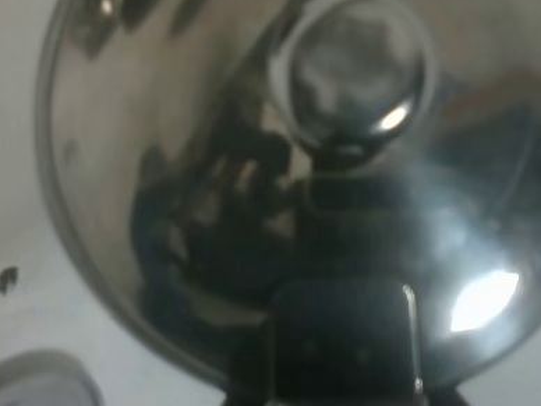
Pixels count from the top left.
<question>Give me the direct distance from pixel column 7, row 229 to pixel column 13, row 311. Answer in inches. No need to be exact. Return JSON.</question>
<answer>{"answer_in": 1}</answer>
<question>Estimate the distance from the camera to pixel column 9, row 253. Answer in inches. No need to be exact. Return JSON.</question>
<answer>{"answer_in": 8}</answer>
<question>Pixel column 67, row 376 is how far from the camera in inches? No need to be exact. Return JSON.</question>
<answer>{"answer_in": 10}</answer>
